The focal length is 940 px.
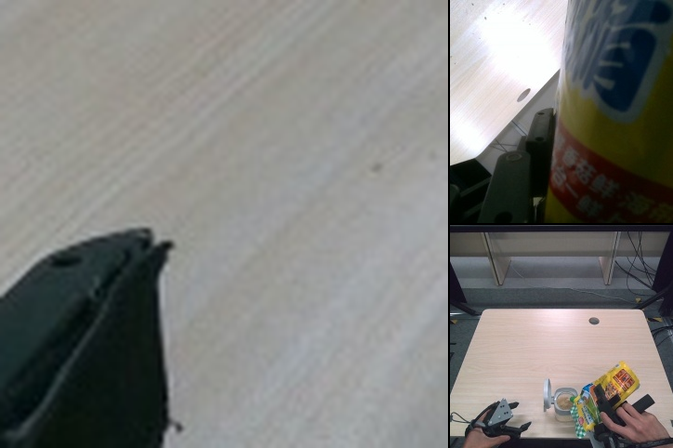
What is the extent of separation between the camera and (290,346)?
154 millimetres

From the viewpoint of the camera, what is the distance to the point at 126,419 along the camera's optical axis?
9.0 cm

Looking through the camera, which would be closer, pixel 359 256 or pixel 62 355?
pixel 62 355

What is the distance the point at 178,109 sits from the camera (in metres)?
0.188

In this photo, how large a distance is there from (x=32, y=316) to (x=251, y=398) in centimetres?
7.2

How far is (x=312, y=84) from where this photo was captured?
184mm

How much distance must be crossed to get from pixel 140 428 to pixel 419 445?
6.0cm

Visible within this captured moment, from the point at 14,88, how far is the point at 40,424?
0.137m

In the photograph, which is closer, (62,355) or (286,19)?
(62,355)

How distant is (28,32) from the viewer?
0.209 meters

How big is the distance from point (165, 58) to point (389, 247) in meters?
0.066

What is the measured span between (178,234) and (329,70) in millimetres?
45

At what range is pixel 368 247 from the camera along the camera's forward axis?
0.161m

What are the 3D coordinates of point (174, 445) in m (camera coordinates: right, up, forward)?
(-0.007, -0.034, 0.148)

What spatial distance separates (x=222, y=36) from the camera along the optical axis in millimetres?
196

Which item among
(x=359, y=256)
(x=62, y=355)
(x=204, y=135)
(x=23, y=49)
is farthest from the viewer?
(x=23, y=49)

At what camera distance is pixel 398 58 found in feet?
0.603

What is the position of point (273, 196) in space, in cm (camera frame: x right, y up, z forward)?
(0.9, 0.5, 17.1)

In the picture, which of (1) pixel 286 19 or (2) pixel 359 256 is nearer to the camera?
(2) pixel 359 256

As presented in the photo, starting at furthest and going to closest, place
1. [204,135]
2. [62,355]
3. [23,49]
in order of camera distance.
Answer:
1. [23,49]
2. [204,135]
3. [62,355]

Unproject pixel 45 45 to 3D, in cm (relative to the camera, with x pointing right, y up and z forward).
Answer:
(-3.6, 3.7, 20.5)

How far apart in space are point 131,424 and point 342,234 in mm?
79

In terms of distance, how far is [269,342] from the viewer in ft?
0.508
